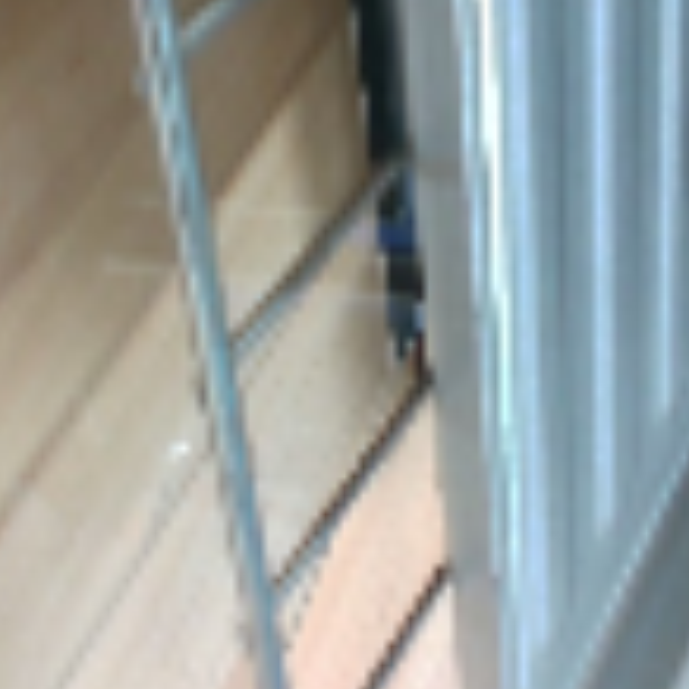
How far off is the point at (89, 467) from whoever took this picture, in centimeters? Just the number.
21.5
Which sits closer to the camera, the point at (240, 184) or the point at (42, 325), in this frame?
point at (42, 325)
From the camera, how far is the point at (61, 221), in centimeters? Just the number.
19.4
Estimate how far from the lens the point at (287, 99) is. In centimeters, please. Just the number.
24.0
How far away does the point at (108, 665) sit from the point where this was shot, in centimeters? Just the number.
23.3
